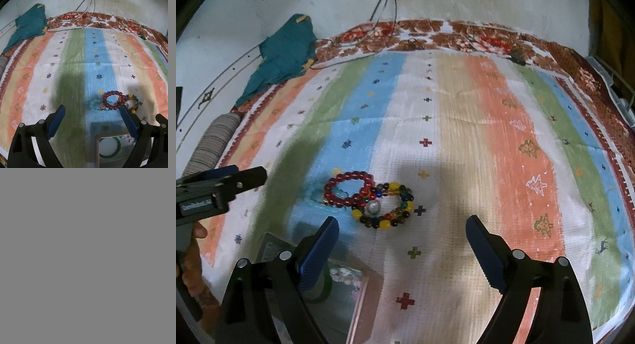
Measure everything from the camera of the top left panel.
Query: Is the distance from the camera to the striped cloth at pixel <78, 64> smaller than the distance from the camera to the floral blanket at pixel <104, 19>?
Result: Yes
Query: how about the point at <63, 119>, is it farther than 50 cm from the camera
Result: No
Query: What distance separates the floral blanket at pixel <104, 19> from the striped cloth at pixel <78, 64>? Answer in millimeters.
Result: I'd say 665 mm.
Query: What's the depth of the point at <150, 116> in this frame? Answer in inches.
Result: 7.6 in.
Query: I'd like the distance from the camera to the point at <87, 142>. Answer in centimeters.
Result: Estimated at 17.1 cm.
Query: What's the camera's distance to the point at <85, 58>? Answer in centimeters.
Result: The point at <85, 58> sits about 32.7 cm away.
